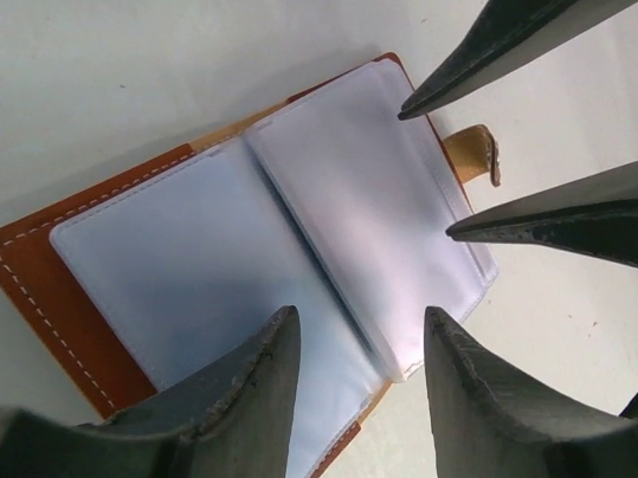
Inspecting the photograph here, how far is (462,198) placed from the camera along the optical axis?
0.194m

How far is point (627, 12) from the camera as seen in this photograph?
0.352 metres

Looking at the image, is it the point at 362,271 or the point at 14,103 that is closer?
the point at 14,103

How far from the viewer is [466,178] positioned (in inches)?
8.32

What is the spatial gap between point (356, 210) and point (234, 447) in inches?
4.15

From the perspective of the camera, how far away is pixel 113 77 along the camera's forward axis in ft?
0.488

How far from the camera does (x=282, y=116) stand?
16.1 centimetres

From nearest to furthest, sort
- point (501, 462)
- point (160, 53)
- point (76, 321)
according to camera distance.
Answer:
point (501, 462) → point (76, 321) → point (160, 53)

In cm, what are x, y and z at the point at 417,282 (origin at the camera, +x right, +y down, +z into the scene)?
(3.5, 1.5, 17.6)

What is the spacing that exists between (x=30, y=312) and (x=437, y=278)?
12.4cm

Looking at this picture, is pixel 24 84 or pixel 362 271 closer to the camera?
pixel 24 84

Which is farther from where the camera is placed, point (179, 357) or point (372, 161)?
point (372, 161)

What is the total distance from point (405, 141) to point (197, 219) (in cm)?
8.2

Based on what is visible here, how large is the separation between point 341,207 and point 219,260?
0.044 meters

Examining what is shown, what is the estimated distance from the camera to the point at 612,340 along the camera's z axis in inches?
10.87

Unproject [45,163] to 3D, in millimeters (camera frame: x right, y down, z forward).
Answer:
(-69, -19, 136)

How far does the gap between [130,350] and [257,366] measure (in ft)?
0.147

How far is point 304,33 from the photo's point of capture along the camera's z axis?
0.188m

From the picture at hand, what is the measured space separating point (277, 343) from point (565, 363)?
19.3 cm

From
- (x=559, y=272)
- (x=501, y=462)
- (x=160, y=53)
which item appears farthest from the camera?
(x=559, y=272)

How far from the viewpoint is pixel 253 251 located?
0.151 metres

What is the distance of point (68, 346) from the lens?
12.5cm

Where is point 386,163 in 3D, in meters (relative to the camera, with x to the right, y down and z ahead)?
(0.024, -0.026, 0.177)
